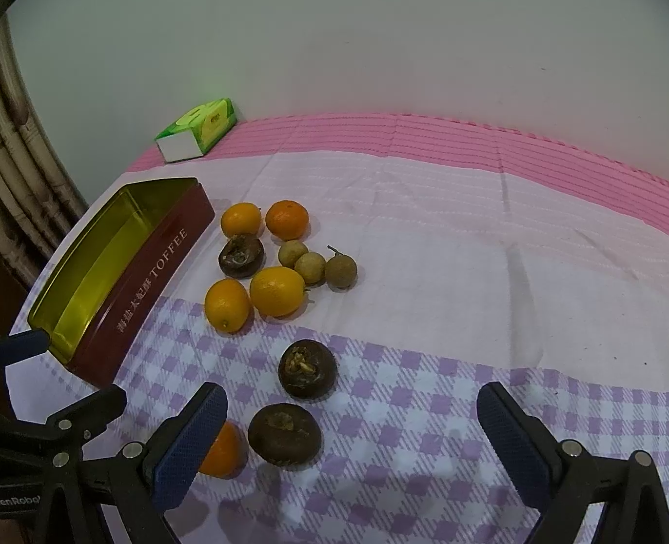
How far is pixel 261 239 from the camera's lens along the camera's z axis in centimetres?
28.8

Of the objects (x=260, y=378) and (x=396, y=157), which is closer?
(x=260, y=378)

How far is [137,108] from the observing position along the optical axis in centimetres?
53.3

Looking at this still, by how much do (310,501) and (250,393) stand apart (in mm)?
83

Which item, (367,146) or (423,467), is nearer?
(423,467)

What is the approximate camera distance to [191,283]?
26.4 centimetres

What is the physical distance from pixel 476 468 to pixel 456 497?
0.022 metres

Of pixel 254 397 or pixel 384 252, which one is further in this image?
pixel 384 252

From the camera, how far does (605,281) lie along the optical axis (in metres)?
0.200

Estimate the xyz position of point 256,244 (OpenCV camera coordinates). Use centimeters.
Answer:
(-6.8, -2.4, 25.7)

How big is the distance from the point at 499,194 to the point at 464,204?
0.053 meters

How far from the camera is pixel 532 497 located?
0.164 ft

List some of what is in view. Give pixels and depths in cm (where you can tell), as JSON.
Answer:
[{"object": "curtain", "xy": [4, 162]}, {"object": "dark fruit", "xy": [284, 434], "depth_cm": 13.9}, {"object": "green tissue box", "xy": [199, 126], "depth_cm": 42.6}]

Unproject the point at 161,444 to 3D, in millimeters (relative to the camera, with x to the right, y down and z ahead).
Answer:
(-49, 46, 63)

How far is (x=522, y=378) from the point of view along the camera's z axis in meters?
0.163

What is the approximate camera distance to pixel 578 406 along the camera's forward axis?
141 mm

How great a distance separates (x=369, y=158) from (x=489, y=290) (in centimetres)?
22.6

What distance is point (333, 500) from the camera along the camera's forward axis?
13.6 cm
